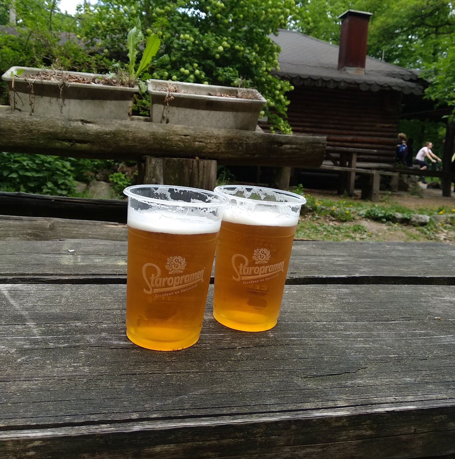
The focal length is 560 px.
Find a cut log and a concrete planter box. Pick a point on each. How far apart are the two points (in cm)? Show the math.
Cut log: pixel (180, 172), depth ≈ 199.9 cm
Concrete planter box: pixel (204, 105), depth ≈ 201.1 cm
Gap across the image ≈ 25.4 cm
Depth gap = 201.1 - 199.9 = 1.2 cm
Distance = √(gap across the image² + depth gap²) = √(25.4² + 1.2²) = 25.4 cm
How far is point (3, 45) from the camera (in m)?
2.84
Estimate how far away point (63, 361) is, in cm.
122.2
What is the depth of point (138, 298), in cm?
124.5
